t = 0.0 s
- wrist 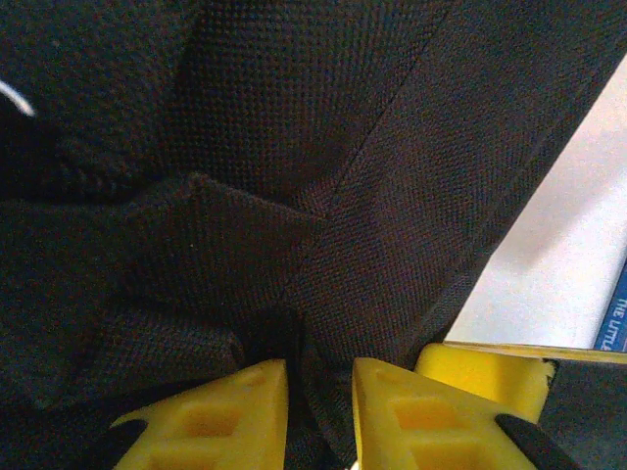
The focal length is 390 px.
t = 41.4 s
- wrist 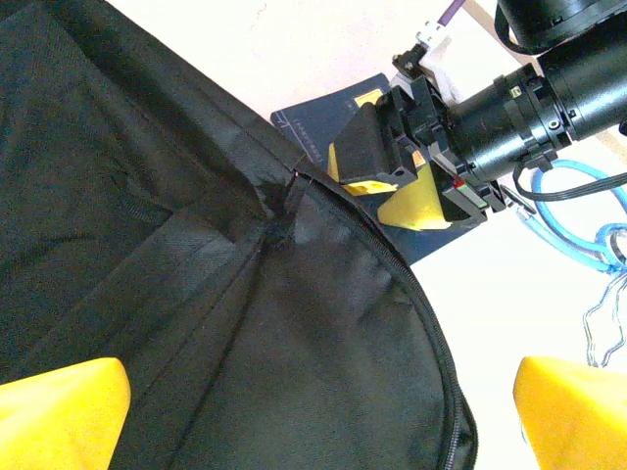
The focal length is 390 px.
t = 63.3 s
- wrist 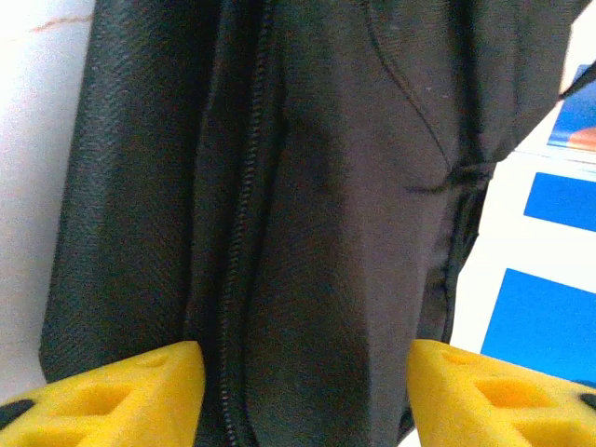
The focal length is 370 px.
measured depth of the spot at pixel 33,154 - 3 inches
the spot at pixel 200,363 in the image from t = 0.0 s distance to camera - 3 inches
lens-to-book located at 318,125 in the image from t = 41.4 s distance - 15 inches
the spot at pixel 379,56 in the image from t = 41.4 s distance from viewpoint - 18 inches
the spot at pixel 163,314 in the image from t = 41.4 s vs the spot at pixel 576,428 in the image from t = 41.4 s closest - the spot at pixel 576,428 in the image from t = 41.4 s
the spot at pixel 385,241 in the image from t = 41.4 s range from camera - 10 inches
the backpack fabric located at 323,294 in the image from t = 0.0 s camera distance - 4 inches
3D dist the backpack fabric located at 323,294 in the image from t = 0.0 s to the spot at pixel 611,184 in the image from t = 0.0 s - 7 inches
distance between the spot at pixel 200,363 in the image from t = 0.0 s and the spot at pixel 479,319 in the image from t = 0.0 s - 5 inches
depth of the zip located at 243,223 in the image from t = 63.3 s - 4 inches
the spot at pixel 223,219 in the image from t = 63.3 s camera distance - 4 inches
